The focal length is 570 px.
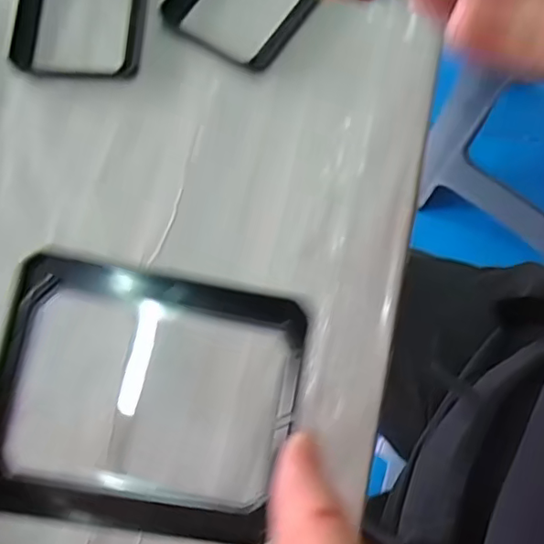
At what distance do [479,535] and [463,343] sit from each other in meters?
0.146

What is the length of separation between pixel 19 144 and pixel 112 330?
183mm

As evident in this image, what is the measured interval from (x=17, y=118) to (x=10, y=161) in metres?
0.025

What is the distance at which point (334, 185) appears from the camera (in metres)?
0.292

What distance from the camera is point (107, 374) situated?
0.158m

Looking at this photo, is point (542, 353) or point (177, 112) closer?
point (177, 112)

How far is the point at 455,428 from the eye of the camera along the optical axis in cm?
33.0

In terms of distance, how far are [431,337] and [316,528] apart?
0.307m

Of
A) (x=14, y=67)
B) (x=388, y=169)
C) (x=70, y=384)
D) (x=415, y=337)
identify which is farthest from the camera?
(x=415, y=337)

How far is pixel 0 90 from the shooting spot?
317mm

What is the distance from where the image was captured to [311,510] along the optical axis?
0.428 feet

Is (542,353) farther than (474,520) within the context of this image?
Yes

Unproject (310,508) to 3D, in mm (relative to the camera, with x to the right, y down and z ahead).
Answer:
(9, 56, 131)

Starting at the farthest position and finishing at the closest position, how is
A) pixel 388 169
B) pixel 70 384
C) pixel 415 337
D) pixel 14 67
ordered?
pixel 415 337
pixel 14 67
pixel 388 169
pixel 70 384

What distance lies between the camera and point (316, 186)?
29.3cm

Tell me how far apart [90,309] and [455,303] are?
1.048ft

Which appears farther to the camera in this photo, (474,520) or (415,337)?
(415,337)

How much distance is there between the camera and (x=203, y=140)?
0.992ft

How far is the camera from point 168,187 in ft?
0.967

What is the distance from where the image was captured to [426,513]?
0.307m

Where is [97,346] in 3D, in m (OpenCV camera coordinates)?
(-0.048, 0.021, 0.160)

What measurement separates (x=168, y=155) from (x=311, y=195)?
0.247 feet

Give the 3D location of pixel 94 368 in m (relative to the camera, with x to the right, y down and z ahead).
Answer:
(-0.049, 0.027, 0.158)
